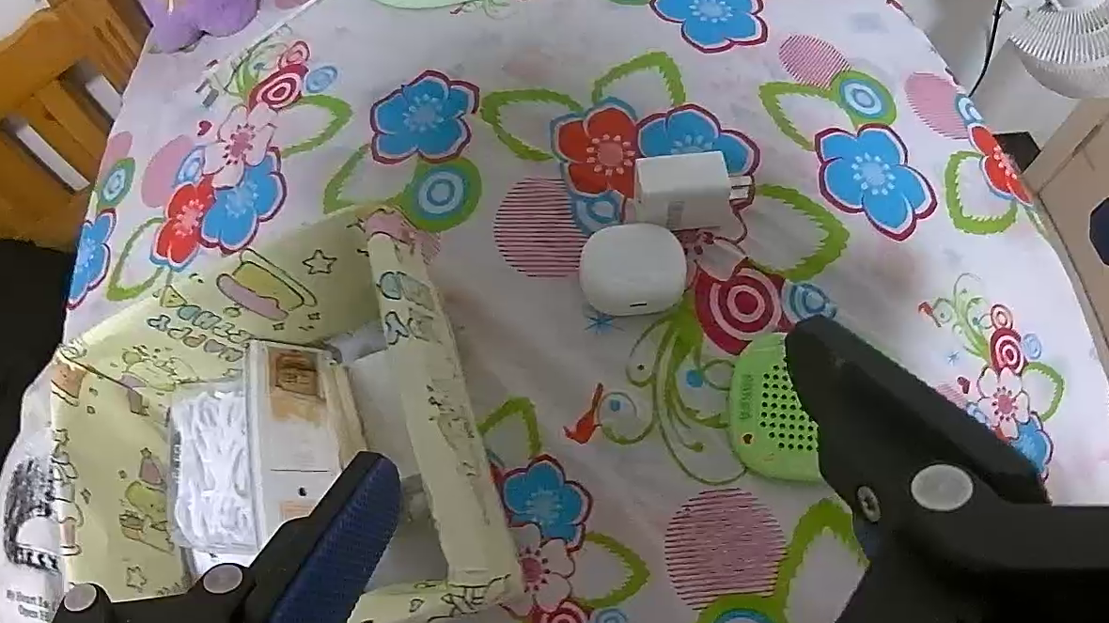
**Suppose the white charger plug is rotated so it points at the white packet at (213, 469). Does it then point left or right in the camera's view?**
Left.

**With y growing downward, would a filter keeping objects whose y is smaller than the y of the white packet at (213, 469) keep the white charger plug?**
Yes.

**Would the left-right distance between the white charger plug and the white packet at (213, 469) start shrinking if the white charger plug rolled toward the right of the picture?**
No.

